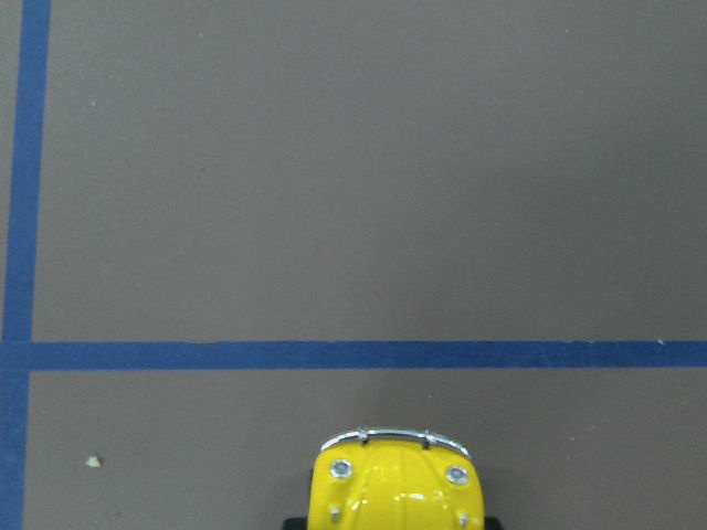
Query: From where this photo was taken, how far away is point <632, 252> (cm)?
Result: The depth is 20 centimetres.
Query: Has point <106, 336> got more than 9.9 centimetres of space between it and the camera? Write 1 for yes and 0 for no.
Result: 1
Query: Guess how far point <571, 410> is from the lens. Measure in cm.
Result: 19 centimetres.
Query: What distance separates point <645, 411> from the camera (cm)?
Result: Roughly 19 centimetres from the viewpoint.
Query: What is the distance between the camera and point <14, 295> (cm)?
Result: It's roughly 18 centimetres from the lens.
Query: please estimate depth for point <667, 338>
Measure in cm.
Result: Roughly 20 centimetres.
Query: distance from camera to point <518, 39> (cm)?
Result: Looks like 20 centimetres.
